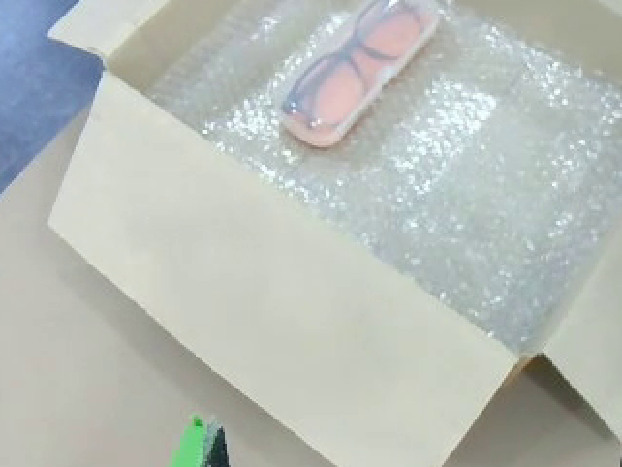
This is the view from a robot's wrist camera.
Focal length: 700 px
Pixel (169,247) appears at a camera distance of 472mm.
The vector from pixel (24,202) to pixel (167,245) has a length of 183mm.
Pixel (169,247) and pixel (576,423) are 306mm apart.
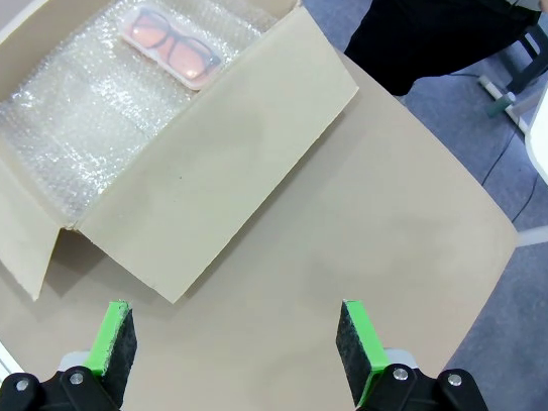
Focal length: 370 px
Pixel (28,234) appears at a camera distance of 302mm.
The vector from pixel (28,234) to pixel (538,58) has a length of 2081mm.
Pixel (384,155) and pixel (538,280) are 1639mm apart.
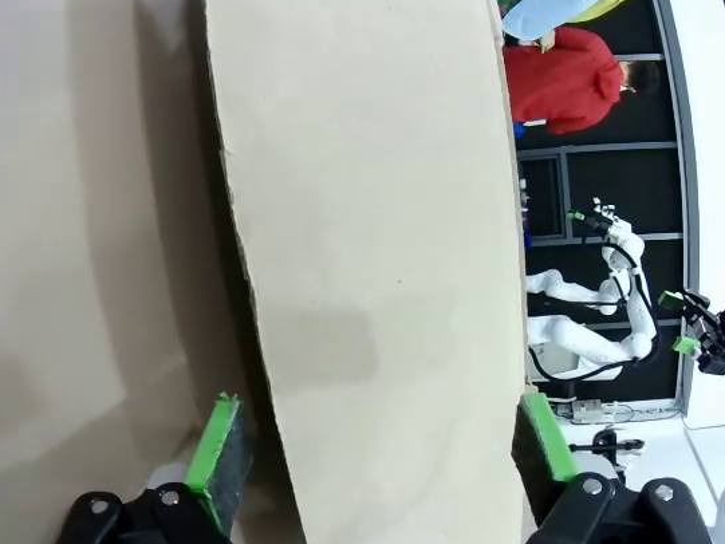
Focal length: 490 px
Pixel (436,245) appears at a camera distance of 175mm.
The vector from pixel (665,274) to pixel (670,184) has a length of 874mm.
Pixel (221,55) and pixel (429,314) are 113mm apart.
